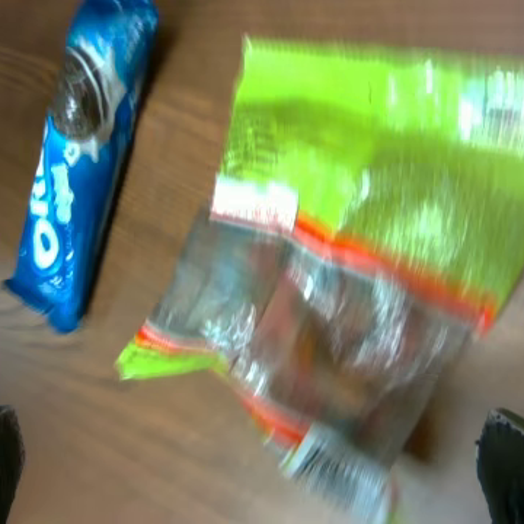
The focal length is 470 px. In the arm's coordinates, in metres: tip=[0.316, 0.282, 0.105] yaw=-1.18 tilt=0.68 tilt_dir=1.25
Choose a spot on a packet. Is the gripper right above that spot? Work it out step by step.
Packet: pixel (412, 157)
Spot straight below the gripper: (393, 346)
Error right in the image ≈ 0.006 m
Error up in the image ≈ 0.075 m
Image right, in the arm's axes = (cos(yaw), sin(yaw)) = (cos(-1.18), sin(-1.18)) = (0.381, -0.925)
Image up, in the arm's axes = (-sin(yaw), cos(yaw)) = (0.925, 0.381)
Move = error right × image right + error up × image up = 0.006 × (0.381, -0.925) + 0.075 × (0.925, 0.381) = (0.072, 0.023) m
Goal = tip + move = (0.316, 0.282) + (0.072, 0.023) = (0.388, 0.305) m
Length of the move = √(0.072² + 0.023²) = 0.076 m
Lined up (within 0.02 m)? 0.076 ≥ 0.02, so no
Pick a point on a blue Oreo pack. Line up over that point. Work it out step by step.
Blue Oreo pack: pixel (111, 35)
Spot straight below the gripper: (393, 346)
Error right in the image ≈ -0.135 m
Error up in the image ≈ 0.148 m
Image right, in the arm's axes = (cos(yaw), sin(yaw)) = (cos(-1.18), sin(-1.18)) = (0.381, -0.925)
Image up, in the arm's axes = (-sin(yaw), cos(yaw)) = (0.925, 0.381)
Move = error right × image right + error up × image up = -0.135 × (0.381, -0.925) + 0.148 × (0.925, 0.381) = (0.085, 0.181) m
Goal = tip + move = (0.316, 0.282) + (0.085, 0.181) = (0.401, 0.463) m
Length of the move = √(0.085² + 0.181²) = 0.200 m
Lined up to begin with (within 0.02 m)? 0.200 ≥ 0.02, so no
